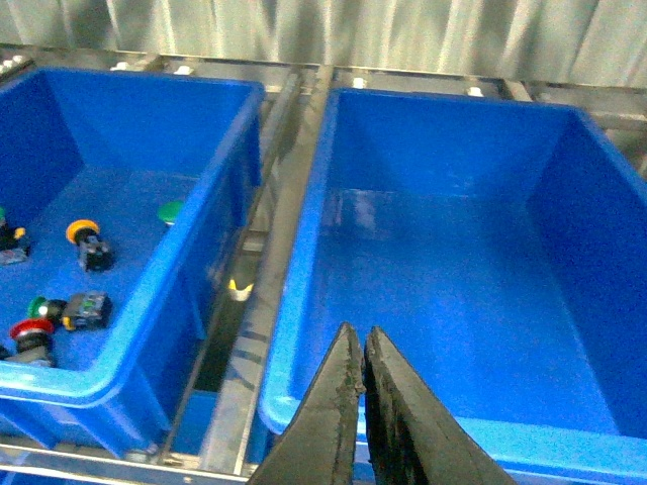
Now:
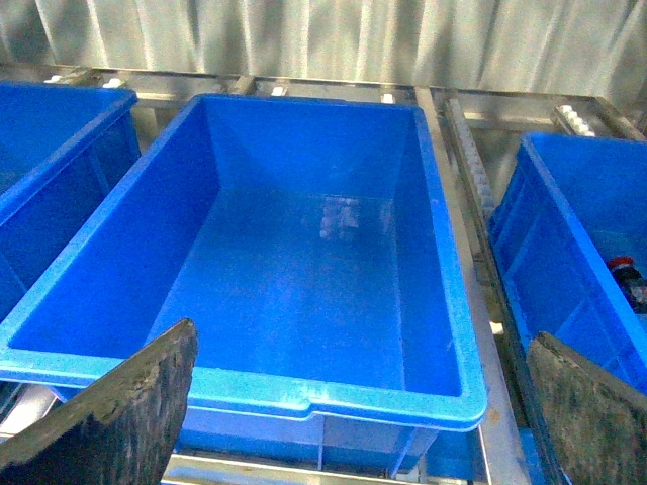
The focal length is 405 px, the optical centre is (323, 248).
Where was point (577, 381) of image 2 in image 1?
on the gripper
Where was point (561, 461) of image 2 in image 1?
on the gripper
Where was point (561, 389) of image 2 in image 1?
on the gripper
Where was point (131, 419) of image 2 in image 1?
on the gripper
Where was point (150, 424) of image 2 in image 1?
on the gripper
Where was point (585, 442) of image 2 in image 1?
on the gripper
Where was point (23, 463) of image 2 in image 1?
on the gripper
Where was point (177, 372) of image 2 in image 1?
on the gripper
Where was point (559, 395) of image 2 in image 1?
on the gripper
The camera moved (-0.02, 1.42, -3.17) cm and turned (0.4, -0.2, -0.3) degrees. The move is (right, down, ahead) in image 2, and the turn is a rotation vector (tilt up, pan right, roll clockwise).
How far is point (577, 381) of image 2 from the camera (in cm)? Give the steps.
In image 1: it moves with the camera, so can't triangulate
Depth ≈ 8.2 cm
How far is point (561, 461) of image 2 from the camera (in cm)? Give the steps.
In image 1: it moves with the camera, so can't triangulate
Depth ≈ 8.9 cm
